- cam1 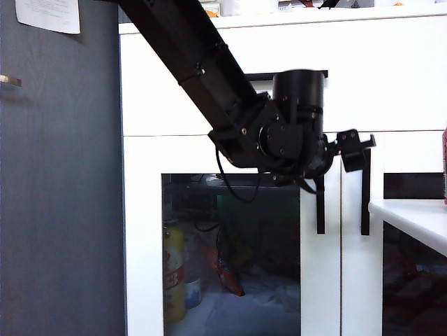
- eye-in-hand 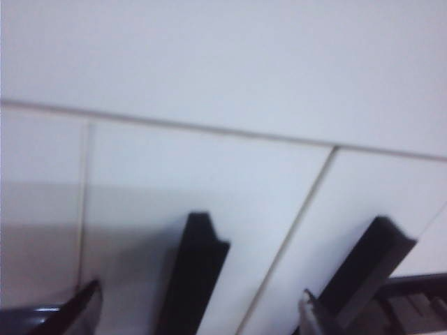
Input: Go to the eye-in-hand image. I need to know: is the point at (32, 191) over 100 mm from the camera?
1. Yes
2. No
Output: 2.
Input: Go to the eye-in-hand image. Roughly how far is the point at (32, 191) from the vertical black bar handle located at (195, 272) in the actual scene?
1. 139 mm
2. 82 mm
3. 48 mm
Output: 3.
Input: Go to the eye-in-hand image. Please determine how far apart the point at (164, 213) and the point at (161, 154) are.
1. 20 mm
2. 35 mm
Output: 1.
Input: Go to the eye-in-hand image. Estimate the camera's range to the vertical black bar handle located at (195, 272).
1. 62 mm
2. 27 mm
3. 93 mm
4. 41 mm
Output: 3.
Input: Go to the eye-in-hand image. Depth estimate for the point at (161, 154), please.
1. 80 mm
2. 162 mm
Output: 1.
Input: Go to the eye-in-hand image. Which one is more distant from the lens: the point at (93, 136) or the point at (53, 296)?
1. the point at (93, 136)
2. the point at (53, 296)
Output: 2.
